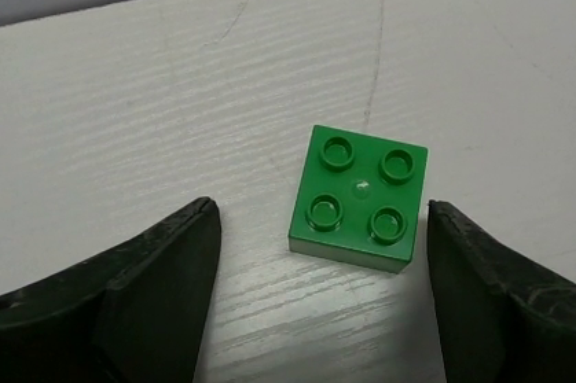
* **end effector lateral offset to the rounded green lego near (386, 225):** Right by 1.7 cm
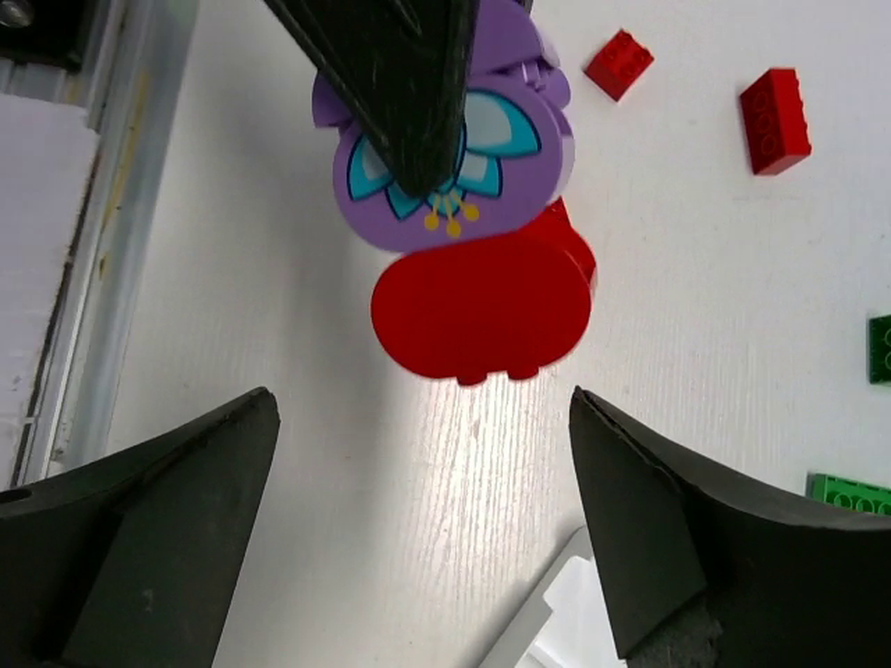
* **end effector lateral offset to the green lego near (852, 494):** Right by 27.3 cm
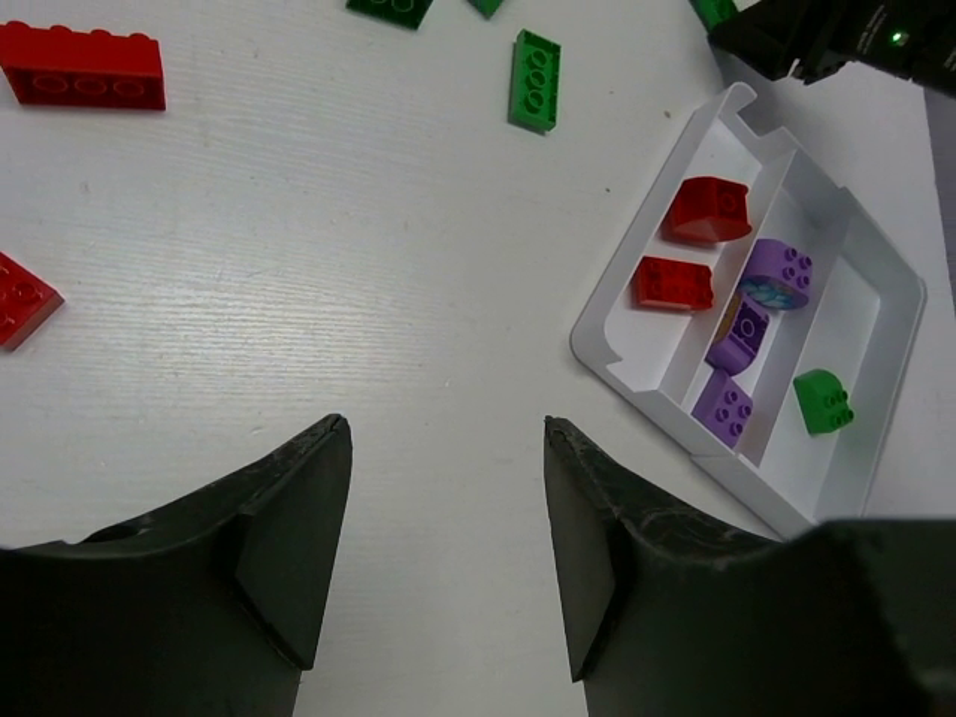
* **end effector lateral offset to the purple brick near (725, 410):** Right by 18.6 cm
